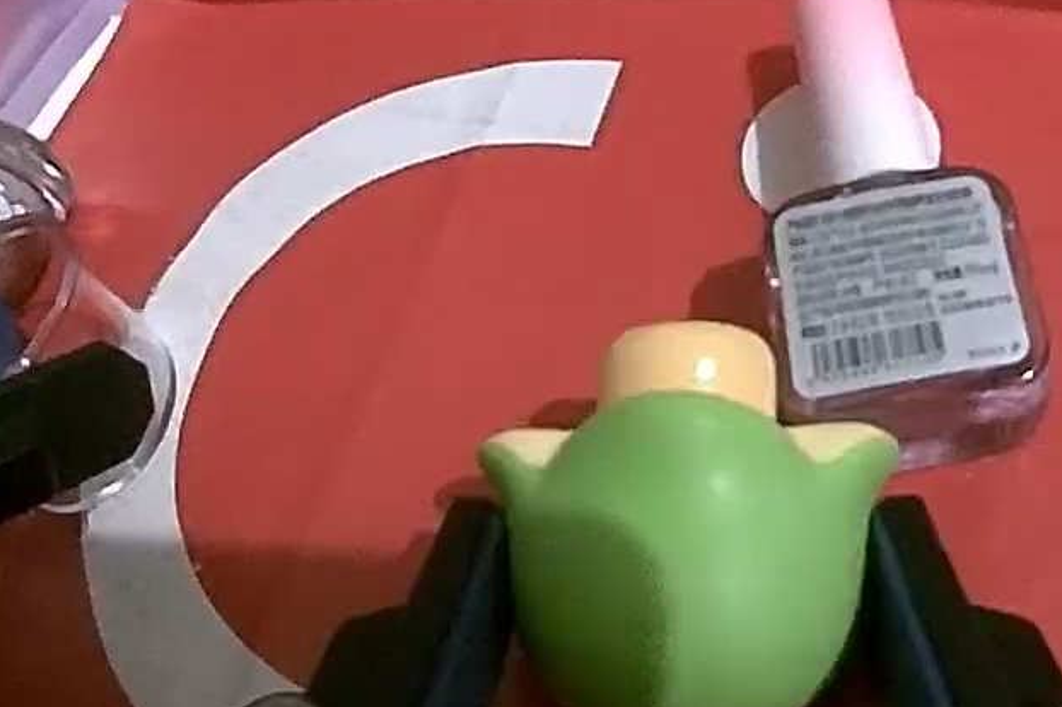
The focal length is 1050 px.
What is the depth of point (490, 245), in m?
0.171
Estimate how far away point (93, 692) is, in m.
0.130
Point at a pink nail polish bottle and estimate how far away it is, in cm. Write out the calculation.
Pixel: (912, 328)
Edges: (764, 236), (1011, 202)
Apparent size = √((1011 − 764)² + (236 − 202)²) = 249 px
True size ≈ 3.2 cm
Depth = focal length × true size / apparent size = 1050 × 3.2 / 249 = 13.5 cm
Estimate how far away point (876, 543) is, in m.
0.108
